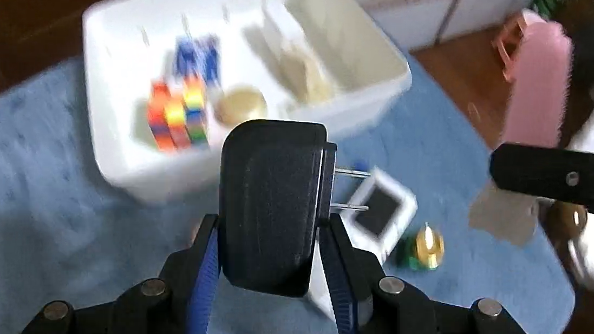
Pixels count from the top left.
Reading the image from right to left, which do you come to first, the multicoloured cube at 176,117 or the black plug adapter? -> the black plug adapter
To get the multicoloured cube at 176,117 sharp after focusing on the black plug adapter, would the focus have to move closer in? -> no
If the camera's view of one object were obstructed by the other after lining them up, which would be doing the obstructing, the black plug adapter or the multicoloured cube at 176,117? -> the black plug adapter
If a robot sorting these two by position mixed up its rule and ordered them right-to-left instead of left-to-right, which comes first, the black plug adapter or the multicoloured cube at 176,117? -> the black plug adapter
